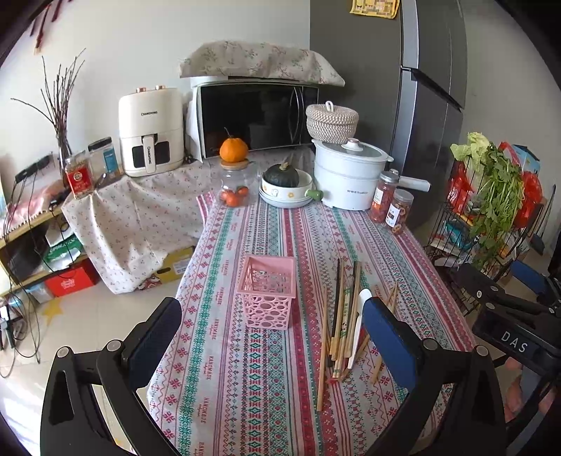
Can you tell me which is farther away, the spot at (356, 248) or the pink perforated basket near (268, 295)? Answer: The spot at (356, 248).
which is deeper the spot at (309, 126) or the patterned tablecloth near (252, 386) Answer: The spot at (309, 126).
Tell me how far into the scene the spot at (393, 299) sits, measured from the camera. Answer: 36.9 centimetres.
Does the spot at (123, 290) lie farther from the camera than the spot at (282, 188)? Answer: Yes.
